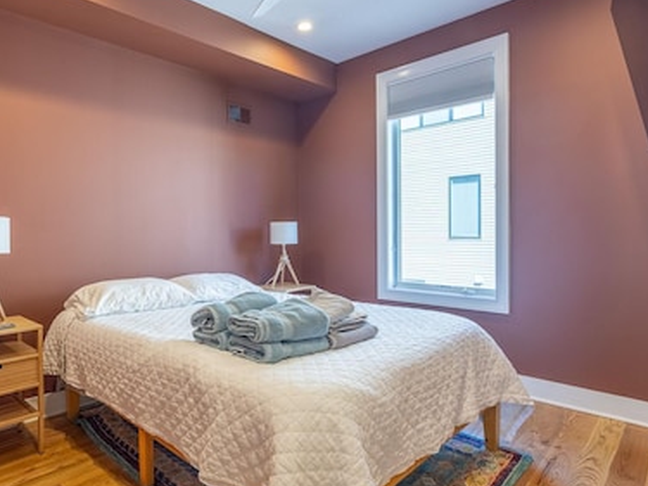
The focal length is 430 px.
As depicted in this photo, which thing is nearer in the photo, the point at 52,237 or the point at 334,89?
the point at 52,237

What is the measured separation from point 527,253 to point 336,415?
224 cm

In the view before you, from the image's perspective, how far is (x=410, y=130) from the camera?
3655mm

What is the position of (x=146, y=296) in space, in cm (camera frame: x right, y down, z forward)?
(-112, 33, 258)

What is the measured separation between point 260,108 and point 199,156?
0.84 metres

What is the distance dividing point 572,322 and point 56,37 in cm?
372

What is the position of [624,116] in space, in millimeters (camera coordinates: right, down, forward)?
(1703, -733, 2740)

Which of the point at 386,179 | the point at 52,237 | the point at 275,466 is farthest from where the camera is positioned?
the point at 386,179

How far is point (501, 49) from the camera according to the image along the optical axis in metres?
3.11

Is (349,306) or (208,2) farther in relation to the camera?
(208,2)

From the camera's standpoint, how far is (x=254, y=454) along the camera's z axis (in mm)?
1313

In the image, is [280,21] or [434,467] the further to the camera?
[280,21]

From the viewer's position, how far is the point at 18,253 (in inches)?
94.8

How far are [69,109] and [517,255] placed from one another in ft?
10.2

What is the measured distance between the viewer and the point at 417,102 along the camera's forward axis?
3.54 metres

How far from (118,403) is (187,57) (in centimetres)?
242

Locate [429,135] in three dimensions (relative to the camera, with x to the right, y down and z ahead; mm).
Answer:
(796, -849, 3546)

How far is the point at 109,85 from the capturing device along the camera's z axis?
2.83 m

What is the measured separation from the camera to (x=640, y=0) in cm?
195

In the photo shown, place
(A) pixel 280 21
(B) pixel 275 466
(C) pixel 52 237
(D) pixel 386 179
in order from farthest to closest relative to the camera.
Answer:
(D) pixel 386 179 > (A) pixel 280 21 > (C) pixel 52 237 > (B) pixel 275 466

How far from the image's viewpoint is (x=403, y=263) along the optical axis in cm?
378

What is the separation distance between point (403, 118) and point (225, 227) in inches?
68.0

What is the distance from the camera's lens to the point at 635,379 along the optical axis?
2748mm
